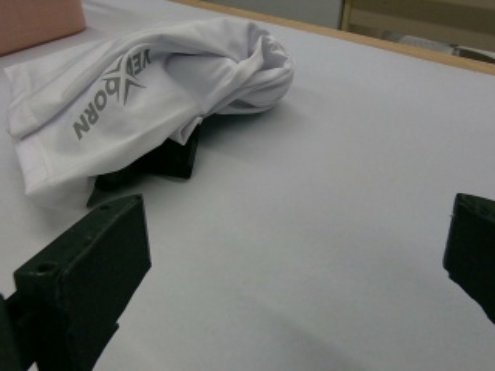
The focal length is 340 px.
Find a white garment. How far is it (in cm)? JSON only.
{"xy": [118, 95], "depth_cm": 17.9}
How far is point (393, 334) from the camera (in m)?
0.145
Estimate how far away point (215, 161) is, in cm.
23.5
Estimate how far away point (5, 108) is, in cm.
28.5
